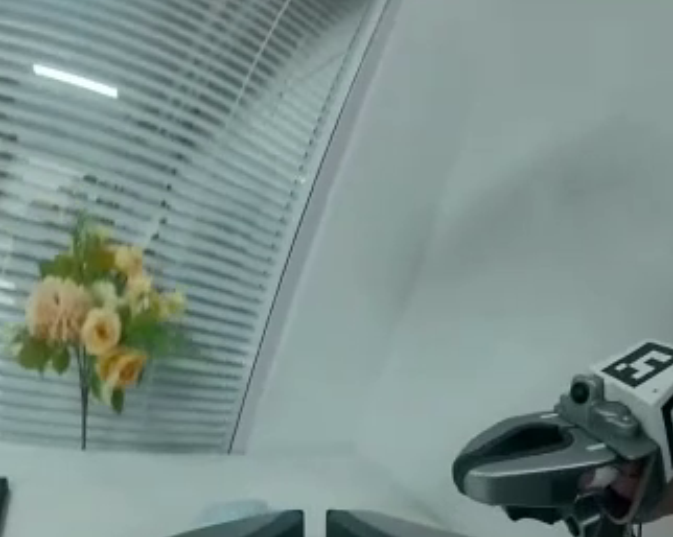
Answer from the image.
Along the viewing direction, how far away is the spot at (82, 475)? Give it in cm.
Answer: 29.4
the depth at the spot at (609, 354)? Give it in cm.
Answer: 38.5
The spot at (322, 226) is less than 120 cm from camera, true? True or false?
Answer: True
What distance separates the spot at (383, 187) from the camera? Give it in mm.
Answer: 630
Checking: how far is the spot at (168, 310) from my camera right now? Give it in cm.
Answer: 33.8
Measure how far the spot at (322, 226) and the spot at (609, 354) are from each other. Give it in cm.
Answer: 50.8
